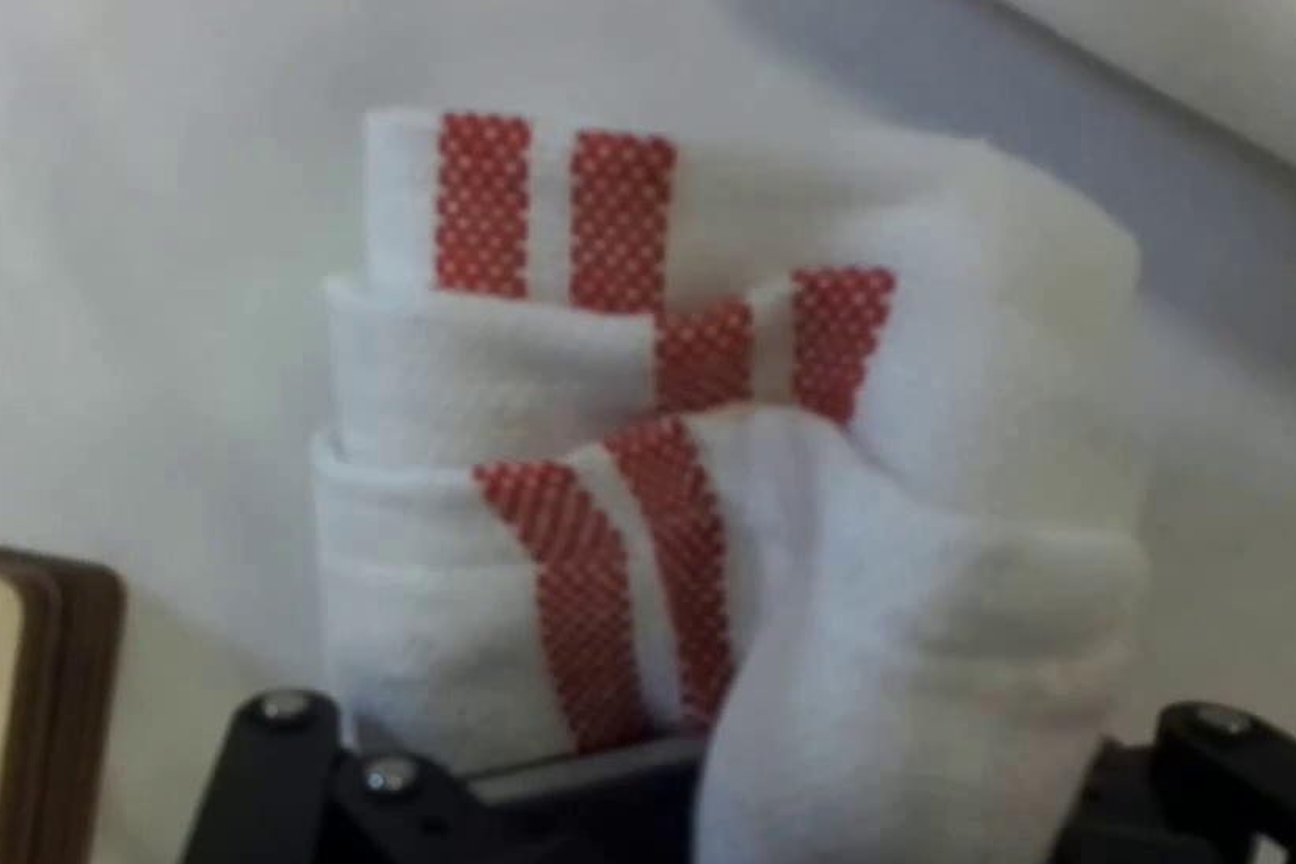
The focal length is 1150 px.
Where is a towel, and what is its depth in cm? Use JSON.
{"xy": [937, 444], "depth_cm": 11.1}
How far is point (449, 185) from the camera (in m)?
0.123
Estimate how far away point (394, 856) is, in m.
0.104
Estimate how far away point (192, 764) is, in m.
0.171
